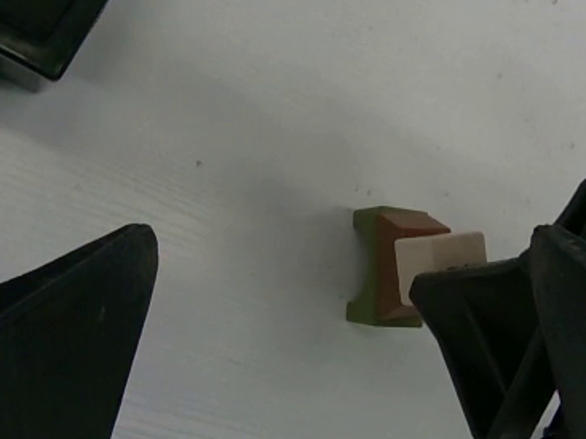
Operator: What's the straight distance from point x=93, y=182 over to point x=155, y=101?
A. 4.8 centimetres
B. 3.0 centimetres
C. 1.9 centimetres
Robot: A
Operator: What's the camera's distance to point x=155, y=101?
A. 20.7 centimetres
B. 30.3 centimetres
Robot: B
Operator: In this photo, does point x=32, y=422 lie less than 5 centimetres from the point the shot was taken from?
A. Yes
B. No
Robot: B
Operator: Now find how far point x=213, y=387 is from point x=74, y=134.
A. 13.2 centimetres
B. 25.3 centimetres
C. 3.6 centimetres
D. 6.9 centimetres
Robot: A
